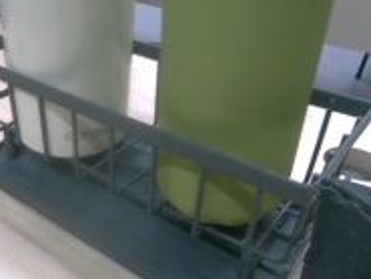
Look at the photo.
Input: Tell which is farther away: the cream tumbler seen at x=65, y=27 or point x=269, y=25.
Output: cream tumbler seen at x=65, y=27
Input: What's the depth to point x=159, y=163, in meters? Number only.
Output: 0.229
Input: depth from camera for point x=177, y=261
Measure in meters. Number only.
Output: 0.246
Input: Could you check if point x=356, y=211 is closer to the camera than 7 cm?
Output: nope
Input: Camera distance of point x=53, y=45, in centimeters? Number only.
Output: 23.0
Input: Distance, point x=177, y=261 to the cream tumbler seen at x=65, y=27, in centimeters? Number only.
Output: 14.3
